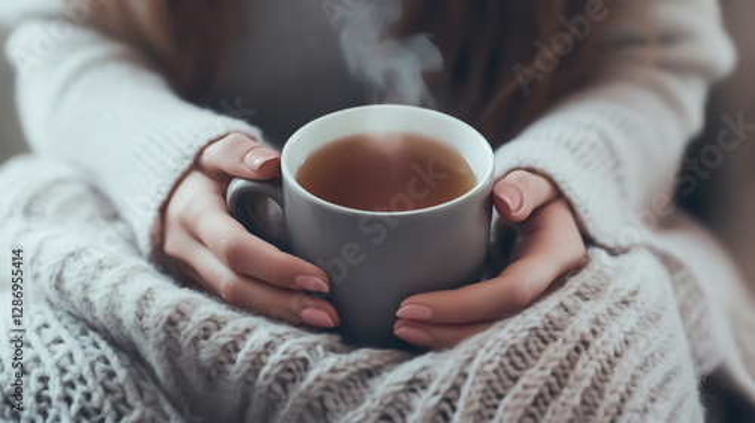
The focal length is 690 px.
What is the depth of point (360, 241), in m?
0.34
